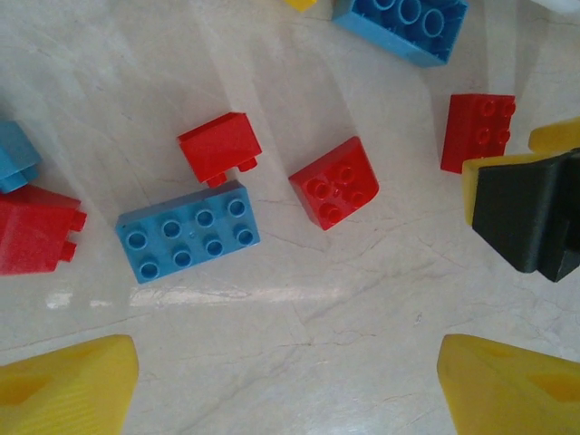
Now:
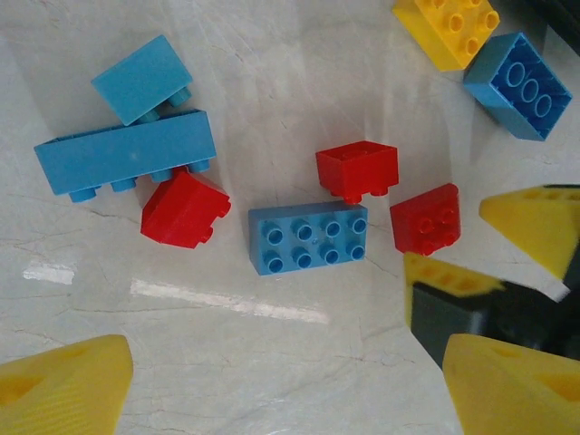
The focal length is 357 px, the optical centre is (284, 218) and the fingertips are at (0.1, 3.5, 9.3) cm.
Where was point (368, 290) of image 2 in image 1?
[292, 271]
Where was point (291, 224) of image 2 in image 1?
[155, 222]
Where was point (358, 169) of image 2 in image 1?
[204, 147]
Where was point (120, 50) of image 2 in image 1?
out of view
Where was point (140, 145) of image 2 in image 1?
out of view
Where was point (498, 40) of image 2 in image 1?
out of view
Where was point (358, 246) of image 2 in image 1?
[244, 231]
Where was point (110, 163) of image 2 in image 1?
out of view
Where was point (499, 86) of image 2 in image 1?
[366, 12]
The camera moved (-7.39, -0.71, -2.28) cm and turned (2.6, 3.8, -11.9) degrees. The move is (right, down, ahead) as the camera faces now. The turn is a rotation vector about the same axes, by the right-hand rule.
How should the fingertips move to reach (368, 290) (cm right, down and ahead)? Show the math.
Same point in image 1: (292, 271)
Lens distortion: small
Without the rotation = (292, 271) rotated by (-2.6, -3.8, 11.9) degrees = (256, 286)
Parallax in x = 256 - 368 = -112 px
Pixels from centre = 256 - 284 = -28 px
Depth = (focal length · move right - pixels from centre · move ahead) / parallax = (357 · (-7.39) - (-28) · (-2.28)) / (-112) = (-2638.23 - 63.84) / (-112) = -2702.07 / (-112) = 24.1 cm
Right of the camera = (x - centre x) · depth / focal length = (368 - 284) · 24.1 / 357 = 5.7 cm
Down from the camera = (y - centre y) · depth / focal length = (290 - 218) · 24.1 / 357 = 4.9 cm
From the fingertips = (right, down, depth) - fingertips = (5.7, 4.9, 24.1) - (0.1, 3.5, 9.3) = (5.6, 1.4, 14.8) cm
Between the fingers? no
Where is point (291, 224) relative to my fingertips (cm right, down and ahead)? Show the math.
Same point in image 1: (155, 222)
Lens distortion: small
Without the rotation = (155, 222) rotated by (-2.6, -3.8, 11.9) degrees = (128, 209)
Parallax in x = 128 - 291 = -163 px
Pixels from centre = 128 - 284 = -156 px
Depth = (focal length · move right - pixels from centre · move ahead) / parallax = (357 · (-7.39) - (-156) · (-2.28)) / (-163) = (-2638.23 - 355.68) / (-163) = -2993.91 / (-163) = 18.4 cm
Right of the camera = (x - centre x) · depth / focal length = (291 - 284) · 18.4 / 357 = 0.4 cm
Down from the camera = (y - centre y) · depth / focal length = (224 - 218) · 18.4 / 357 = 0.3 cm
From the fingertips = (right, down, depth) - fingertips = (0.4, 0.3, 18.4) - (0.1, 3.5, 9.3) = (0.3, -3.2, 9.1) cm
Between the fingers? no
